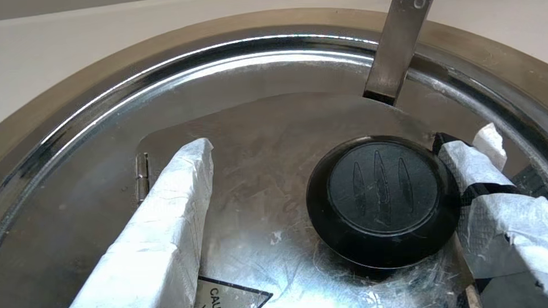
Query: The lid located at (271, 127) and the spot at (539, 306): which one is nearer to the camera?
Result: spot at (539, 306)
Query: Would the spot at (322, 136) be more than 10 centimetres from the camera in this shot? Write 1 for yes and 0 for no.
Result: 1
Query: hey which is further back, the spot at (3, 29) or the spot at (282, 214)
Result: spot at (3, 29)
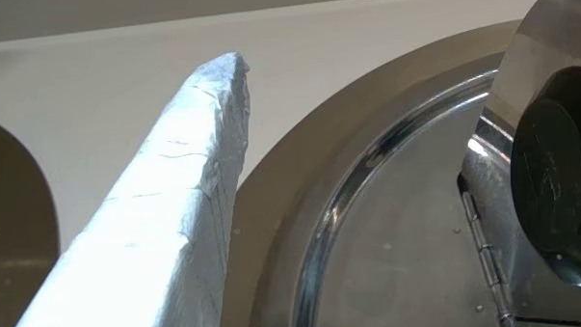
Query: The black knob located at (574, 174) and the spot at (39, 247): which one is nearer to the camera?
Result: black knob located at (574, 174)
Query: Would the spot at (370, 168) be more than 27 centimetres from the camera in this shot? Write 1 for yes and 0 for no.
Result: 0
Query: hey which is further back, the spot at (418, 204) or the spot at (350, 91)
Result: spot at (350, 91)
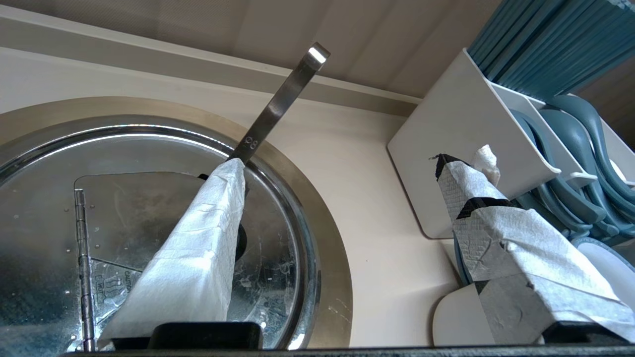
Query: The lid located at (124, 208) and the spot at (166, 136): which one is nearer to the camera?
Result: lid located at (124, 208)
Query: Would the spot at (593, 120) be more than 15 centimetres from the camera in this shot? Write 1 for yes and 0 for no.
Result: 1
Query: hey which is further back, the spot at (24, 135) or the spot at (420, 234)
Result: spot at (420, 234)
